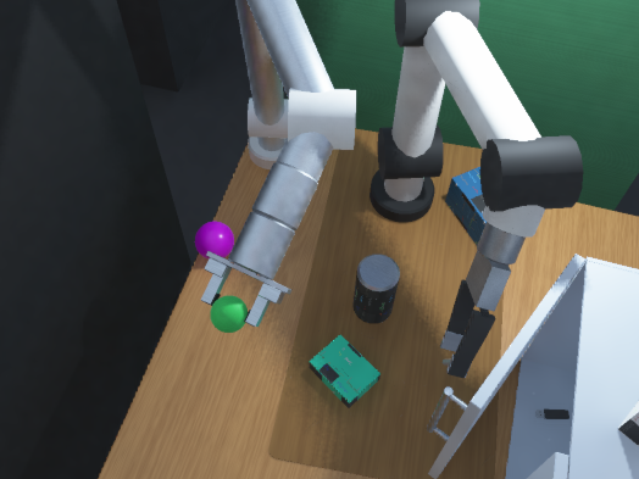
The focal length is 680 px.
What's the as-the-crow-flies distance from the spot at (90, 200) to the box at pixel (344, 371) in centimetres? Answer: 58.2 centimetres
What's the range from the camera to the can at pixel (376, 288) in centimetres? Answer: 102.6 centimetres
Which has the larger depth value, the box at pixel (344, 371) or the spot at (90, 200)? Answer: The spot at (90, 200)
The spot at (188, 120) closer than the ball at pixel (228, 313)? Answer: No
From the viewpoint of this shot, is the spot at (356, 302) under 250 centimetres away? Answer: Yes
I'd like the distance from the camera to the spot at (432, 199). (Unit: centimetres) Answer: 122.6 centimetres
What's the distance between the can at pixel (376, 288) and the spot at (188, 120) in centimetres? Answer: 139.6 centimetres
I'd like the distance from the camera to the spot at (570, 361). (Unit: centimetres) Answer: 105.3 centimetres
